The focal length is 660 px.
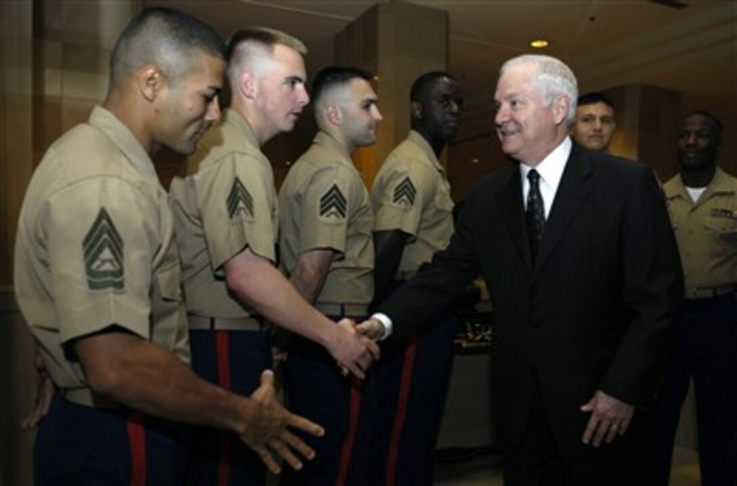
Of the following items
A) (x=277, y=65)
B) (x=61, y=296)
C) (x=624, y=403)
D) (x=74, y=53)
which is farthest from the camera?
(x=74, y=53)

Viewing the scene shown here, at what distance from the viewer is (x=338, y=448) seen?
2346mm

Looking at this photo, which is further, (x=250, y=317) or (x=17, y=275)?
(x=250, y=317)

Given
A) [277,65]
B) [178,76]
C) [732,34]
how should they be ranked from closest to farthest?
[178,76] → [277,65] → [732,34]

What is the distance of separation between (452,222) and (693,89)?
5882 millimetres

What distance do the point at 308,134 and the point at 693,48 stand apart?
19.7 feet

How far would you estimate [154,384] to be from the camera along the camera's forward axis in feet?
3.74

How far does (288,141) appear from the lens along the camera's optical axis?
11.0 m

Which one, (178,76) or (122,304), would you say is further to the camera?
(178,76)

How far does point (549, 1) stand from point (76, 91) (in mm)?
3770

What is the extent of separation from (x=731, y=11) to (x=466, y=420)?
4456 millimetres

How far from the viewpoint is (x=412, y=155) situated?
2836 mm

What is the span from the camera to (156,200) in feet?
4.16

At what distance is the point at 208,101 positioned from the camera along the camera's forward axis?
4.63 ft

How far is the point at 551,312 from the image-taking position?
170 centimetres

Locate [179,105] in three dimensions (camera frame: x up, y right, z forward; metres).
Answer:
(0.28, -0.39, 1.35)

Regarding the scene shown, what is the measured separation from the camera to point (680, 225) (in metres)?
3.13

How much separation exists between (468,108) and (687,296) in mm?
6523

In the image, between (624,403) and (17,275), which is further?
(624,403)

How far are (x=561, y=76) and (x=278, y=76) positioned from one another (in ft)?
2.79

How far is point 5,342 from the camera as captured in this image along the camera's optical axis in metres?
2.60

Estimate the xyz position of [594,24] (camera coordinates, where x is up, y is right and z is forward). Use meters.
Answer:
(1.98, 2.05, 5.99)

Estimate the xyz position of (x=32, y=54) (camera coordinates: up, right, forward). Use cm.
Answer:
(89, -159, 312)
